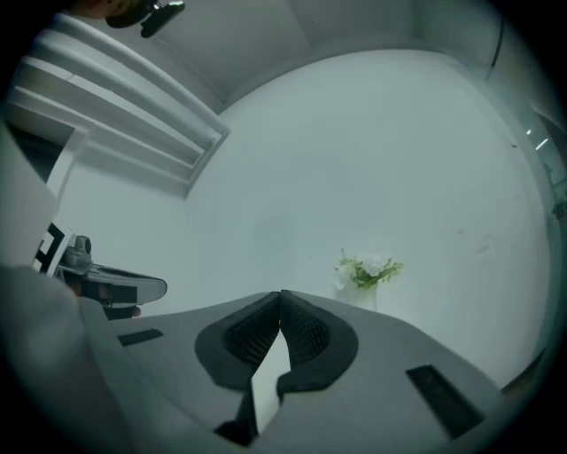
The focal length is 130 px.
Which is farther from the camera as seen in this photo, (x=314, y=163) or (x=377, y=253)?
(x=314, y=163)

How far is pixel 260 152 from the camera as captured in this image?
2.206 ft

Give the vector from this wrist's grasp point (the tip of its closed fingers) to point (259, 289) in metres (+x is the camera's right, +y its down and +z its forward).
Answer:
(-0.096, 0.223, 0.422)

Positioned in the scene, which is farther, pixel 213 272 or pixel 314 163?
pixel 213 272

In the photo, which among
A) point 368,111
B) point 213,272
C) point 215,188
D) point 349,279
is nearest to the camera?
point 349,279

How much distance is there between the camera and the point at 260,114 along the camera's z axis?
30.01 inches

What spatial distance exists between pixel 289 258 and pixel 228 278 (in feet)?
1.140

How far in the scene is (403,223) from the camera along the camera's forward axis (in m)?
0.346

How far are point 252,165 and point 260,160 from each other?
5.2 cm

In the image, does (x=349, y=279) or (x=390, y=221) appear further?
(x=390, y=221)

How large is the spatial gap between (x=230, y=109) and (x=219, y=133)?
1.409 feet

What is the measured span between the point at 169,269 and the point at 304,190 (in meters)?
1.052

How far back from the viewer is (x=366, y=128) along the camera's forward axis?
17.51 inches

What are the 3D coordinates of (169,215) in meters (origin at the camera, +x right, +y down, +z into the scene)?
(-0.889, -0.072, 0.860)

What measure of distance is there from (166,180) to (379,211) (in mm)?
1393

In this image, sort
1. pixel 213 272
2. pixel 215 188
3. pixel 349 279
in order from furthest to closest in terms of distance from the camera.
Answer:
1. pixel 215 188
2. pixel 213 272
3. pixel 349 279

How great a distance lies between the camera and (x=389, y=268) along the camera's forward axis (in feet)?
0.719

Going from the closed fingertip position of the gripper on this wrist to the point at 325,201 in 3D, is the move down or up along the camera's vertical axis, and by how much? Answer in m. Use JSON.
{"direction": "up", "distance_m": 0.136}

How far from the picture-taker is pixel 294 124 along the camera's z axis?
1.999 ft

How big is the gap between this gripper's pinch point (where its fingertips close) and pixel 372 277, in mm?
241

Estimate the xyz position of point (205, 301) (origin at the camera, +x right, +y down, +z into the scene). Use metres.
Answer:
(-0.455, 0.456, 0.658)

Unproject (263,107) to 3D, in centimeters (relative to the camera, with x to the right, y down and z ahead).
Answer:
(-14.2, -82.6, 76.9)

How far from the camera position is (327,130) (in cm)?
52.2

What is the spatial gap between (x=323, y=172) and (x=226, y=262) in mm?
617

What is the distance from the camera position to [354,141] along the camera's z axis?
1.510ft

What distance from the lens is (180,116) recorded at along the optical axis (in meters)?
0.650

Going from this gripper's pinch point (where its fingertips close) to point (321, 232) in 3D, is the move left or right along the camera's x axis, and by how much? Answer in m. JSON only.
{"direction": "right", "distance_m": 0.140}
